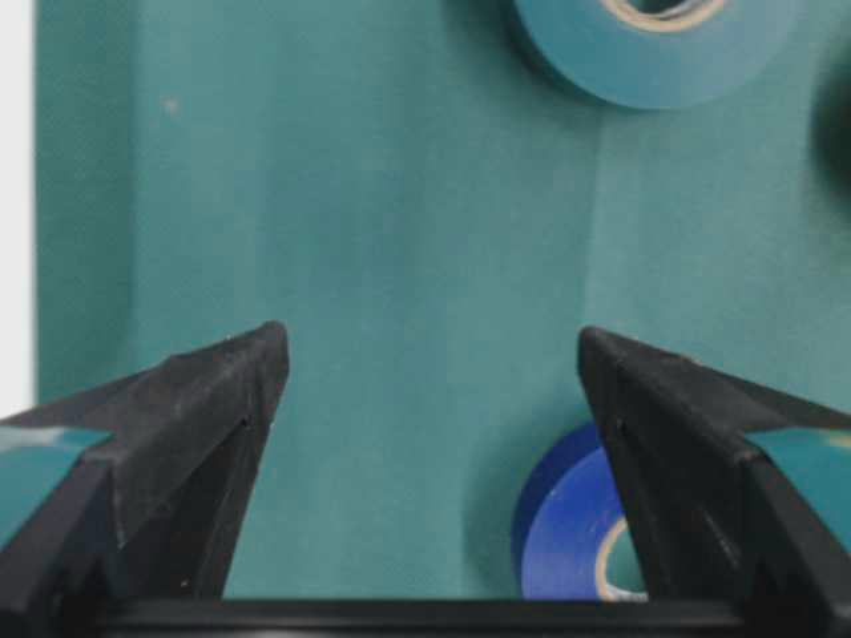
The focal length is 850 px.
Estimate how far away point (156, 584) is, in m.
0.123
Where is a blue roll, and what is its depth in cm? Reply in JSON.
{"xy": [681, 56], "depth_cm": 20.0}
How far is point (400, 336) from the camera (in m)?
0.222
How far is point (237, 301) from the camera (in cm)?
21.7
